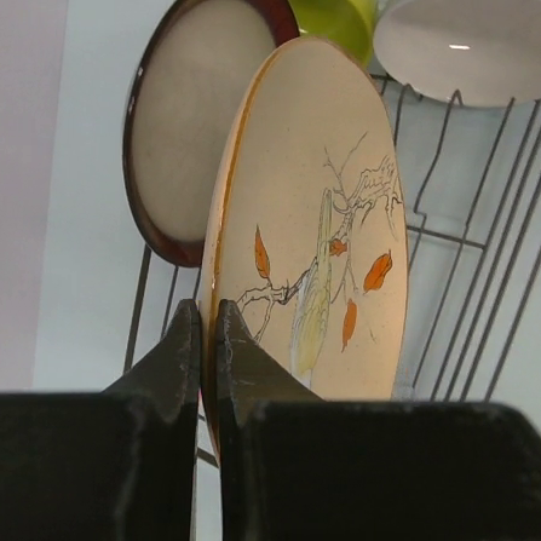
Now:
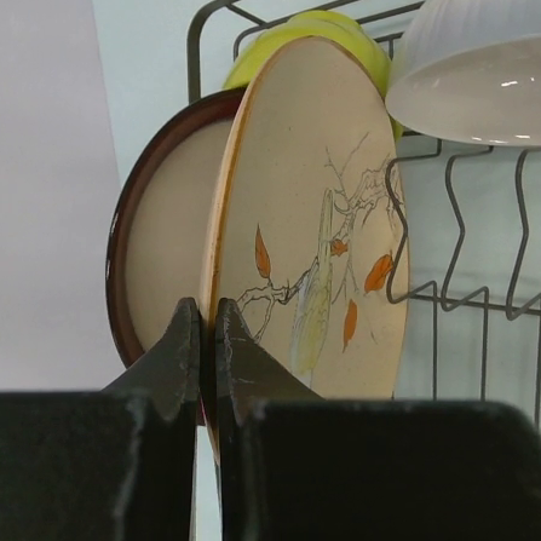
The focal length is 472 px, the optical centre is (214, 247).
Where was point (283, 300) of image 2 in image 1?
moved
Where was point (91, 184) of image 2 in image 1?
[37, 47]
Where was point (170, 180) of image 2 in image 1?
[197, 23]
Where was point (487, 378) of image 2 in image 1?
hidden
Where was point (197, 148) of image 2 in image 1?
[223, 7]
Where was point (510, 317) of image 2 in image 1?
hidden
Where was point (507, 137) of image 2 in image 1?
[436, 91]
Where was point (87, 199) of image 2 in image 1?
[30, 60]
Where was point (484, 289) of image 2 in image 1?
hidden
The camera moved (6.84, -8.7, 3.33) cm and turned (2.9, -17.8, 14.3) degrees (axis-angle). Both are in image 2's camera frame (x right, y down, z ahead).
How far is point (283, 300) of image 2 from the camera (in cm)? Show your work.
In image 1: it moved, so can't triangulate
Depth: about 19.3 cm
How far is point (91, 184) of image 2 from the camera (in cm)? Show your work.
In image 1: (37, 47)
Lens distortion: small
With the camera's turn undone = (37, 47) rotated by (-2.9, 17.8, -14.3) degrees = (155, 116)
Disparity in y = 116 - 184 = -68 px
Pixels from centre = 116 - 247 = -131 px
Depth = (focal length * move down - pixels from centre * move ahead) / disparity = (472 * (-8.7) - (-131) * 3.33) / (-68) = (-4106.4 - (-436.23)) / (-68) = -3670.17 / (-68) = 54.0 cm
